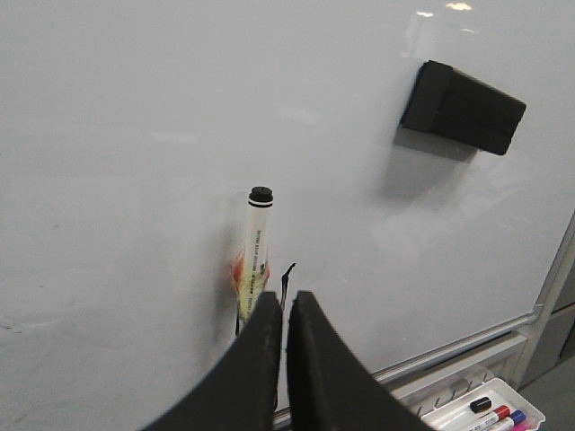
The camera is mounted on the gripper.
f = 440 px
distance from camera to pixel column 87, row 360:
0.27 metres.
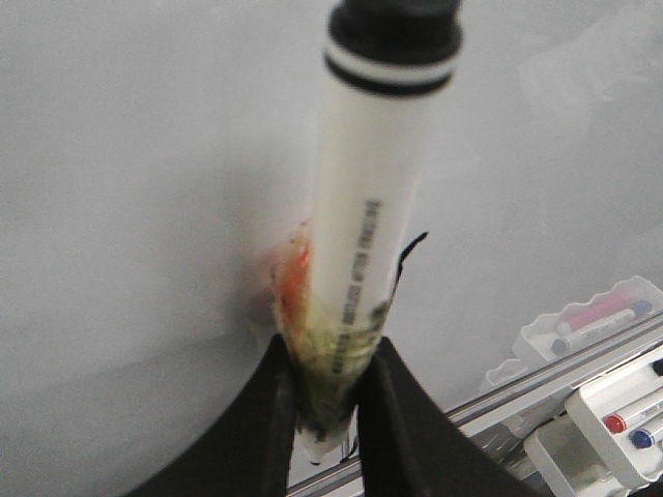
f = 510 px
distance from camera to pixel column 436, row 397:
0.24 metres.
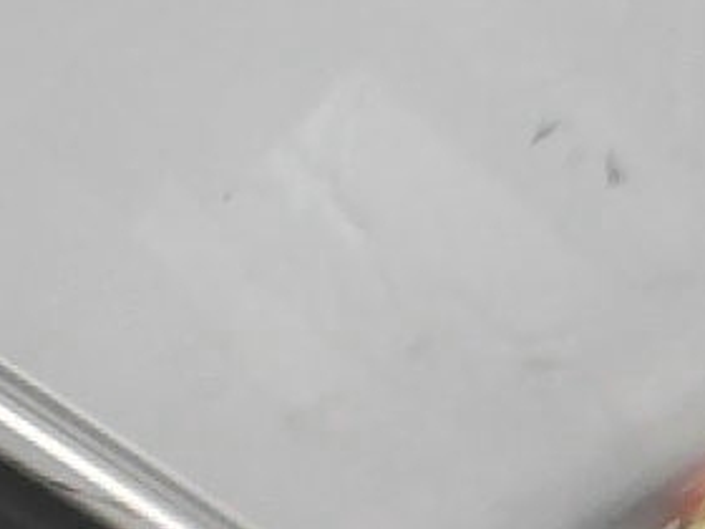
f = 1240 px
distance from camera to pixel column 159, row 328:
0.28 metres.
